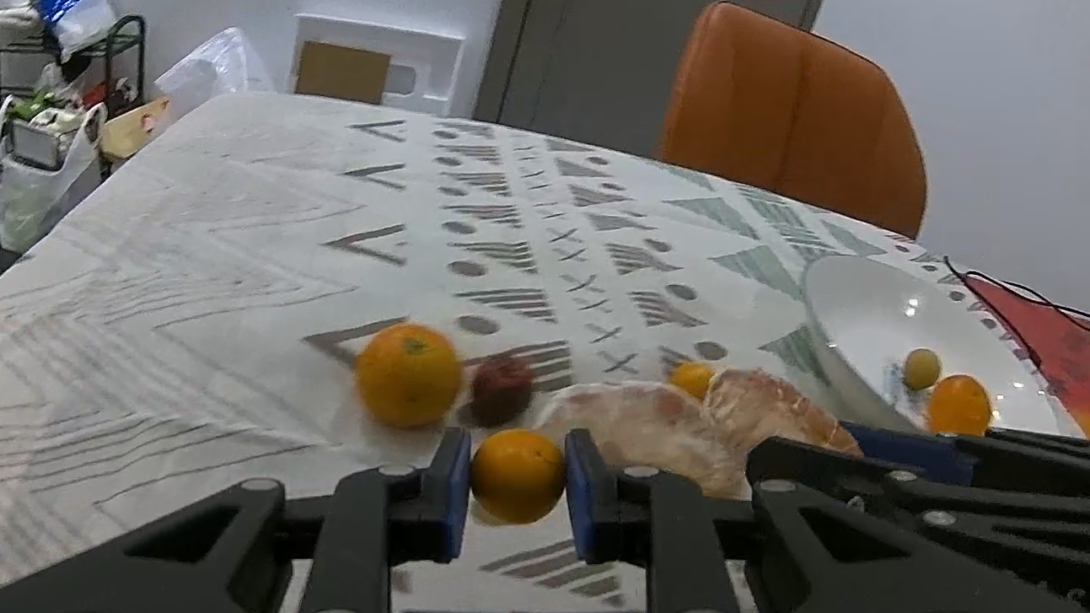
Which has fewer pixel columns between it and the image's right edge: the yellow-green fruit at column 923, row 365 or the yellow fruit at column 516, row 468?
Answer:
the yellow-green fruit
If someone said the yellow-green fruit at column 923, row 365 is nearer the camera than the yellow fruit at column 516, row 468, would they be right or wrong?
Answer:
wrong
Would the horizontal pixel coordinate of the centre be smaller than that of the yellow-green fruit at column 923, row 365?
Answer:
yes
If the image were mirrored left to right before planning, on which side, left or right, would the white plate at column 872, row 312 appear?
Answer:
left
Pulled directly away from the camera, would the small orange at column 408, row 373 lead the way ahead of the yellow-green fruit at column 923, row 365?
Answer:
no
